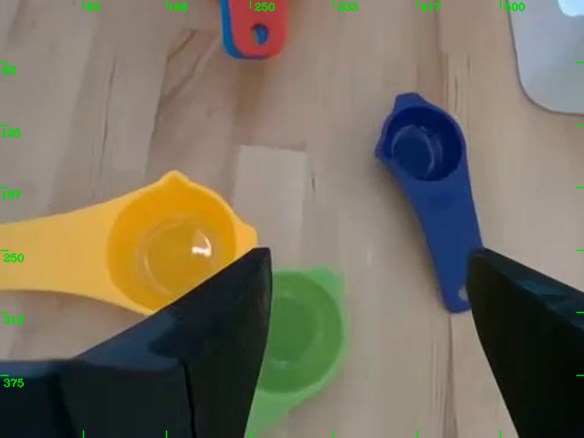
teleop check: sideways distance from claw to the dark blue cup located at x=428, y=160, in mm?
50 to the right
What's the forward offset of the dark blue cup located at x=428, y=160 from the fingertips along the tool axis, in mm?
187
